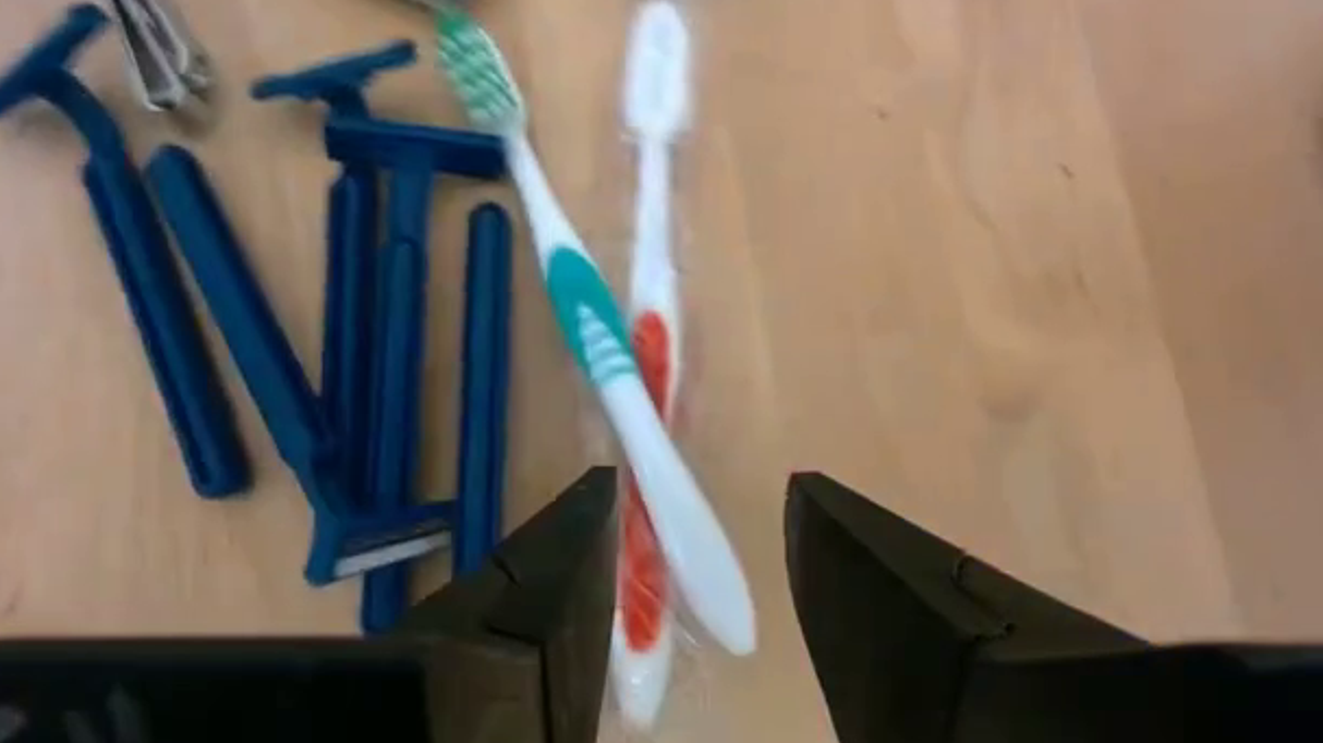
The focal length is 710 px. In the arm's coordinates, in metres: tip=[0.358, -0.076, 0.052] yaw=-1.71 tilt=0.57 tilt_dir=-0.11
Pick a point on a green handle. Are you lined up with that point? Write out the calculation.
Green handle: at (580, 325)
Going straight down, the gripper lands at: (683, 500)
Error right in the image ~ -0.022 m
Error up in the image ~ 0.037 m
Image right, in the arm's axes = (cos(yaw), sin(yaw)) = (cos(-1.71), sin(-1.71)) = (-0.139, -0.990)
Image up, in the arm's axes = (-sin(yaw), cos(yaw)) = (0.990, -0.139)
Move = error right * image right + error up * image up = -0.022 * (-0.139, -0.990) + 0.037 * (0.990, -0.139) = (0.040, 0.017) m
Goal = tip + move = (0.358, -0.076) + (0.040, 0.017) = (0.398, -0.059) m
Length of the move = sqrt(0.040**2 + 0.017**2) = 0.043 m
Lined up (within 0.02 m)? 0.043 >= 0.02, so no
